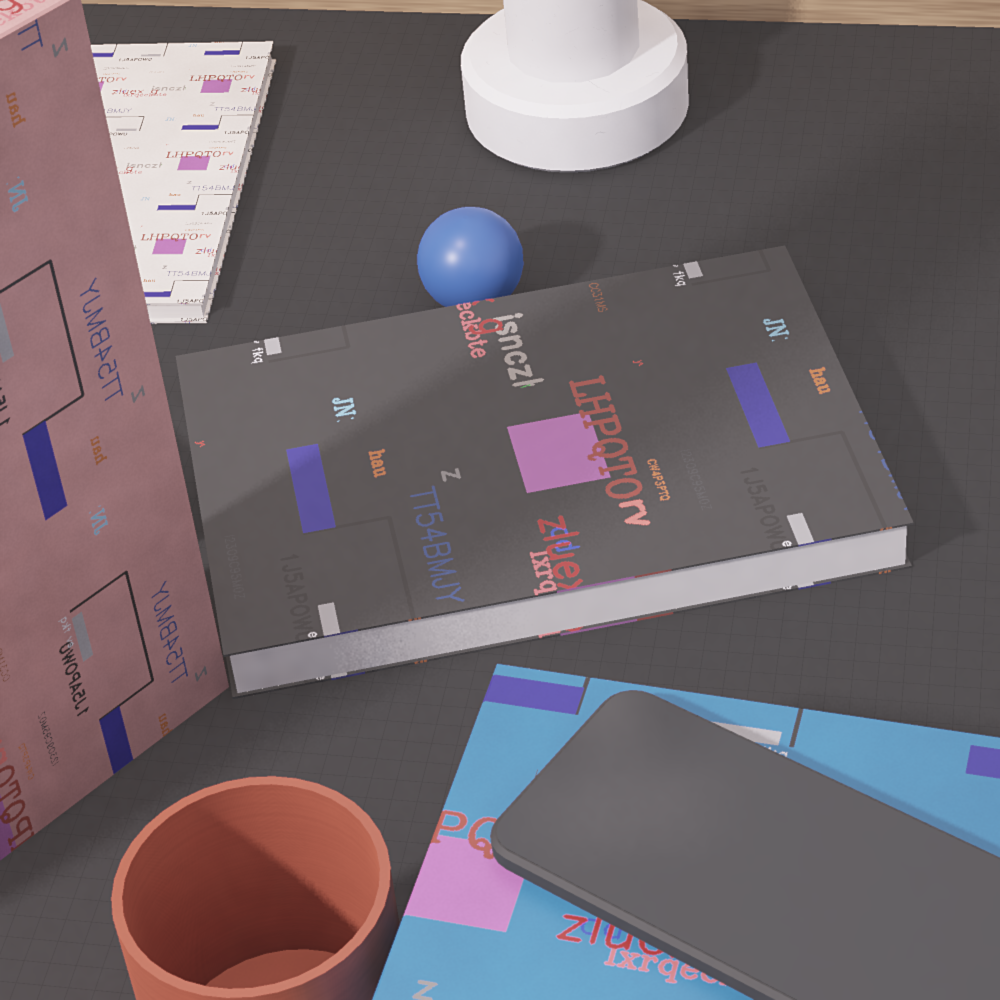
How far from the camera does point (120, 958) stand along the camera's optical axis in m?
0.826

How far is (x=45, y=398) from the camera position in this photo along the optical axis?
0.778m

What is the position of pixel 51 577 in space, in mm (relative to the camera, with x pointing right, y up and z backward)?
(-141, -24, -816)

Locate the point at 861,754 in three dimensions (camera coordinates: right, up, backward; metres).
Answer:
(0.105, -0.074, -0.749)

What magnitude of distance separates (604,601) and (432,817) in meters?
0.105

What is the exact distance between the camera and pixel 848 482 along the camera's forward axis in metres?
0.930

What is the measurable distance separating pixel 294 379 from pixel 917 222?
10.78 inches

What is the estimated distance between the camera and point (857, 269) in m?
1.056

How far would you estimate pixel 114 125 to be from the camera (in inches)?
45.47

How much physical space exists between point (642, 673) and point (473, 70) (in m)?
0.338

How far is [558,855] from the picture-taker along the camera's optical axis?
2.359 ft

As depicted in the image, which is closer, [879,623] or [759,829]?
[759,829]

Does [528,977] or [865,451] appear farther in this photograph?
[865,451]

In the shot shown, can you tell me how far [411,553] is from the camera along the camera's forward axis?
3.019ft

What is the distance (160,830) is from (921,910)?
0.222 metres

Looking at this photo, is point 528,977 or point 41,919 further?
point 41,919

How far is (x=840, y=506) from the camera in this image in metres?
0.921
